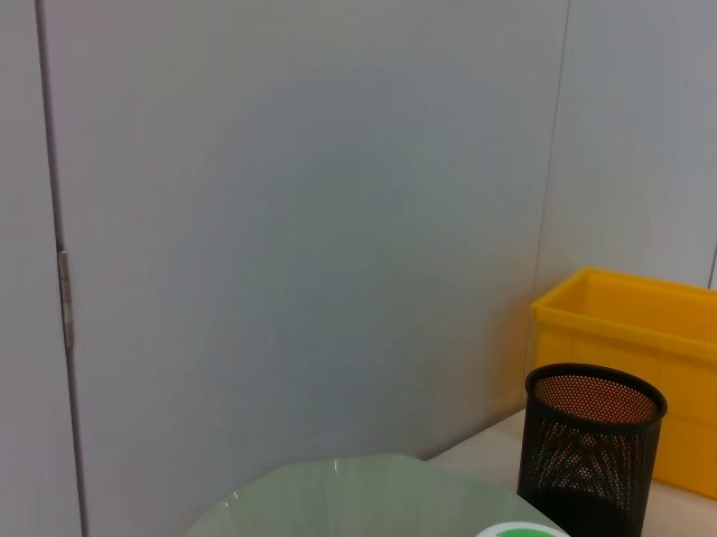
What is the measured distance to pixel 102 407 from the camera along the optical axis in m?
0.337

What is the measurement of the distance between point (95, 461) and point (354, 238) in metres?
0.193

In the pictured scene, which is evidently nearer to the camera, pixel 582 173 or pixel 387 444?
pixel 387 444

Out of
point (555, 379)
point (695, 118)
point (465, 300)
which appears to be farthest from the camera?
point (695, 118)

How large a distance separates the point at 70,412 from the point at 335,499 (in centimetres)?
16.8

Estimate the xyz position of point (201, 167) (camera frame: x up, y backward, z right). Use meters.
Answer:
(0.052, -0.342, -0.075)

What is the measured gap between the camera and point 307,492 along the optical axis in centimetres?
41.1

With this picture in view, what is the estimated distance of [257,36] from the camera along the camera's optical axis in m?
0.346

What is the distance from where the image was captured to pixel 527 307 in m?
0.593

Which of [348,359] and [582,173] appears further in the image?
[582,173]

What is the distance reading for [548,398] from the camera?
461 millimetres

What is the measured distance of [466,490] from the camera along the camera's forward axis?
0.411 m

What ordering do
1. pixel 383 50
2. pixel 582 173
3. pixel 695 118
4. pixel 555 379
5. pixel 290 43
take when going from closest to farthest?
pixel 290 43 → pixel 383 50 → pixel 555 379 → pixel 582 173 → pixel 695 118

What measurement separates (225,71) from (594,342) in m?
0.332

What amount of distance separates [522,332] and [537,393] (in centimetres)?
15.6

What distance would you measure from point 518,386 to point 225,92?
39.8cm

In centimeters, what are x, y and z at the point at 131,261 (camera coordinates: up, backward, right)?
(0.5, -32.9, -10.5)

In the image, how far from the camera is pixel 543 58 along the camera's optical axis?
52.1 cm

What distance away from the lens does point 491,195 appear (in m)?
0.517

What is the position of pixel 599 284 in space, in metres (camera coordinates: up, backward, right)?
(-0.012, -0.620, 0.225)

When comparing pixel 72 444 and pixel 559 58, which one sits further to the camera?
pixel 559 58

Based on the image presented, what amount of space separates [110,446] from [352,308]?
0.168 metres

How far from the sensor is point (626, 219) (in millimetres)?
683
